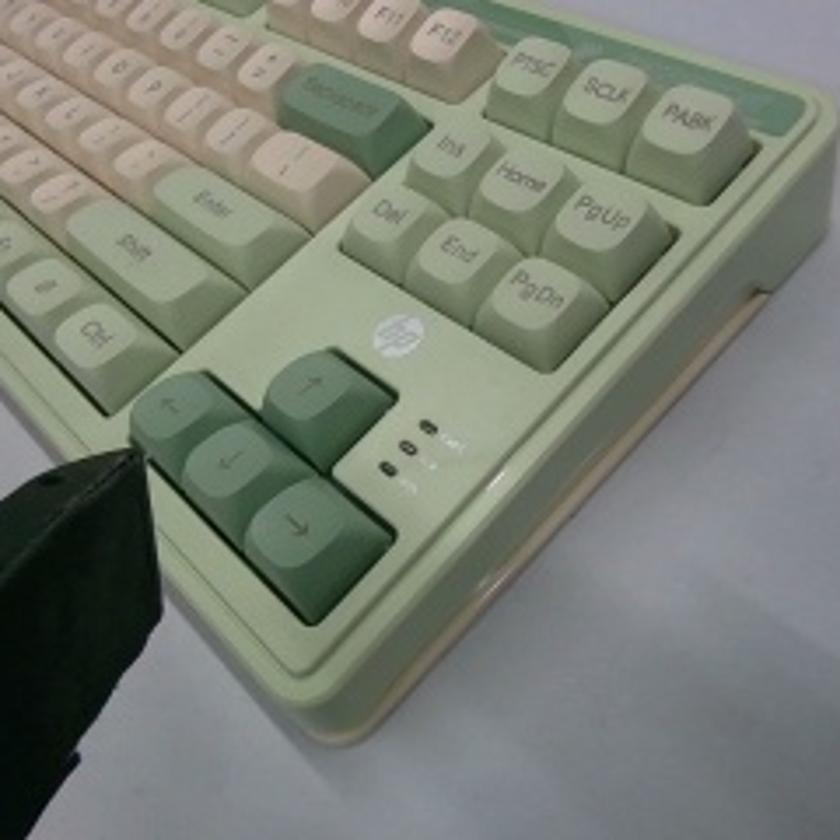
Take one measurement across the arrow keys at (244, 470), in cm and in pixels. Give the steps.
Real span: about 1.7 cm
Edges: (204, 513), (274, 440)
Span in pixels = sqrt((274 - 204)^2 + (513 - 440)^2) = 101 px
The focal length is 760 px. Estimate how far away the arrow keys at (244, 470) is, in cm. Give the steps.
Depth = focal length * real span / span in pixels = 760 * 1.7 / 101 = 12.8 cm
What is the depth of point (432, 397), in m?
0.133
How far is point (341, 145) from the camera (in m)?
0.169
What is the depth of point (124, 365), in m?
0.148
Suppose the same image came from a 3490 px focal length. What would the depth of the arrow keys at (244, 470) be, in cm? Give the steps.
Depth = focal length * real span / span in pixels = 3490 * 1.7 / 101 = 58.7 cm
